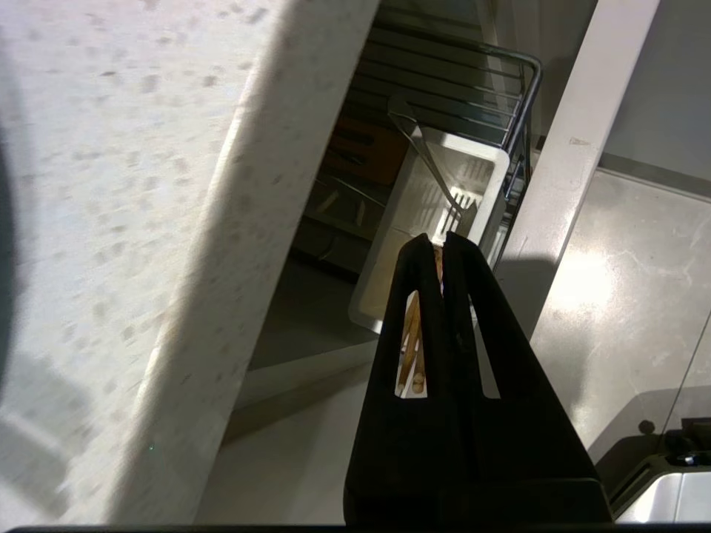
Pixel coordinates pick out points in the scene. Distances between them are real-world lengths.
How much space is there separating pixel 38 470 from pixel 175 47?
0.435 feet

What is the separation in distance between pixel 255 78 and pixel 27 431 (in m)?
0.126

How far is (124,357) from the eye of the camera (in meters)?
0.144

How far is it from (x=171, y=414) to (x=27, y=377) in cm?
4.5

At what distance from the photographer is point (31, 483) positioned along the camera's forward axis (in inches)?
6.00

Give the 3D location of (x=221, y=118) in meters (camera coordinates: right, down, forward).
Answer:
(-0.038, -0.042, 0.141)

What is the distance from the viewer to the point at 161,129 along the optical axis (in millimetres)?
147

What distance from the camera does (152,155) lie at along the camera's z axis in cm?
14.7

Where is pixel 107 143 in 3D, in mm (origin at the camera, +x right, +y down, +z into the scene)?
(-74, -37, 152)

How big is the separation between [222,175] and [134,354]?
57 mm

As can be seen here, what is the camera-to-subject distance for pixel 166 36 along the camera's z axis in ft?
0.489

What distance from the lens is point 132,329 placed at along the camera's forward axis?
144 millimetres

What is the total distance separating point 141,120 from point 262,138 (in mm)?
36

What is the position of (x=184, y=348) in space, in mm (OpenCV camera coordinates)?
(-50, 24, 146)

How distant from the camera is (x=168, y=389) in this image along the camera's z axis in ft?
0.481

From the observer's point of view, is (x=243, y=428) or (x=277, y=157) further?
(x=243, y=428)

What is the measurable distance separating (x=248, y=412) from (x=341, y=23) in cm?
20.8

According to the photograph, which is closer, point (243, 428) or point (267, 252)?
point (267, 252)

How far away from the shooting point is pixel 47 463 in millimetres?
151

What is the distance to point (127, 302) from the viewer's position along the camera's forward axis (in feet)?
0.477
